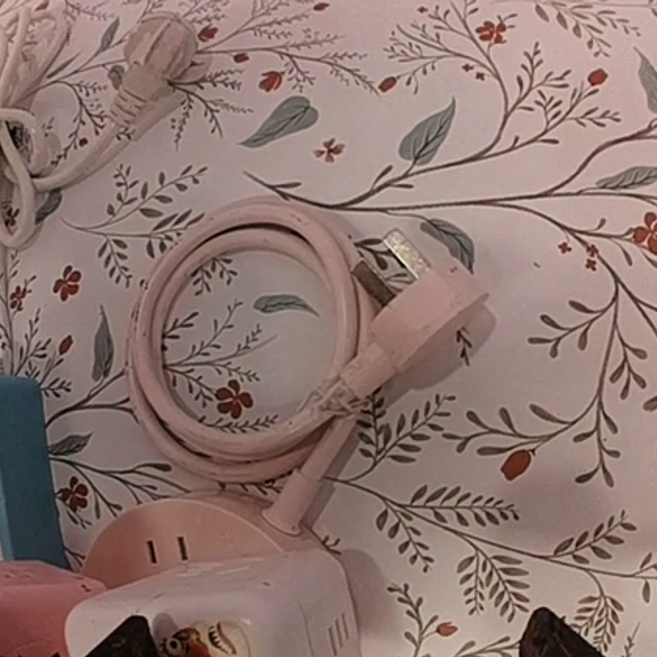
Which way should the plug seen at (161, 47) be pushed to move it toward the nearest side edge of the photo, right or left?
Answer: left
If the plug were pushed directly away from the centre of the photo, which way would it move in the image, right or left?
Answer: left
